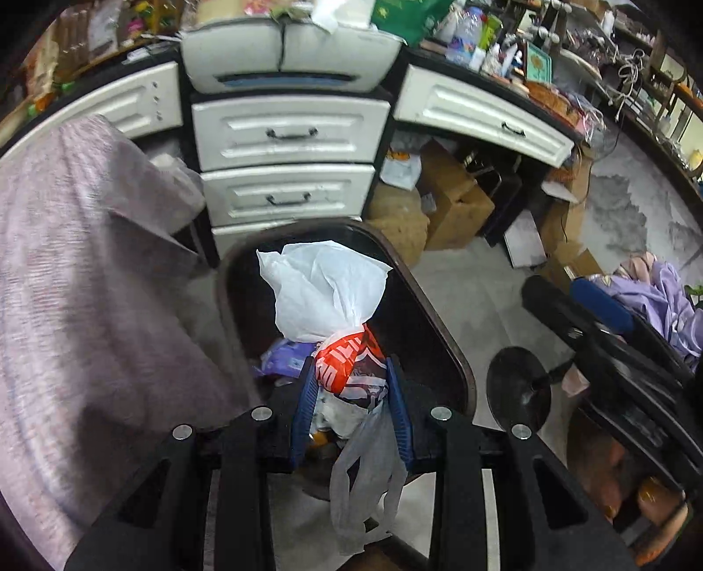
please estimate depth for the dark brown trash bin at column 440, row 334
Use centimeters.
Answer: About 28.0 cm.
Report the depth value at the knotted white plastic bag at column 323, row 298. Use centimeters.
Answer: About 13.2 cm.
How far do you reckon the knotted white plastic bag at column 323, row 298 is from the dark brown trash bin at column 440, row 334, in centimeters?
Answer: About 18.8 cm.
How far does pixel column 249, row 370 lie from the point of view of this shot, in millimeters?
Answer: About 219 mm.
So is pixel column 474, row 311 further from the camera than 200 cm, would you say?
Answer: No.
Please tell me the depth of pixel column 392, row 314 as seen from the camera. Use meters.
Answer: About 0.351 m.
